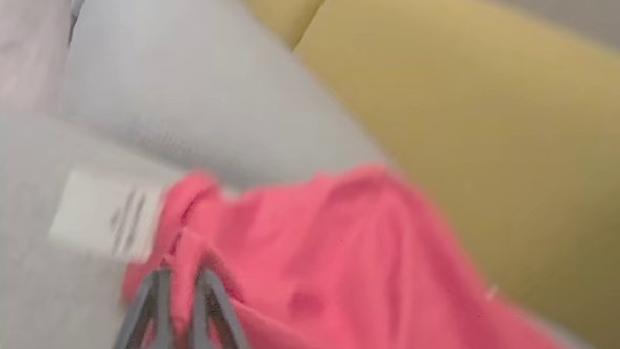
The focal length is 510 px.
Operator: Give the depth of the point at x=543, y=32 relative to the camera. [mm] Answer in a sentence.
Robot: The depth is 1015 mm.
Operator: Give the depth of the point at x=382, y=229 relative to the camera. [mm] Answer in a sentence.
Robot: The depth is 295 mm.
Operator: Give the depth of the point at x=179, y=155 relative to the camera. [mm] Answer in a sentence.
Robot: The depth is 533 mm.
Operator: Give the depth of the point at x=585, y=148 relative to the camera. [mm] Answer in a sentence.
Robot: The depth is 807 mm.
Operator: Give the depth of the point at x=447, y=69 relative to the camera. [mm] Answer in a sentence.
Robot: The depth is 1094 mm.
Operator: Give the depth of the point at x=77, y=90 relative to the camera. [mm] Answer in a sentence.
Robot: The depth is 722 mm.
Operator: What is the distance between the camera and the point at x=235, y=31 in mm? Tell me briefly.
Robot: Around 1089 mm.
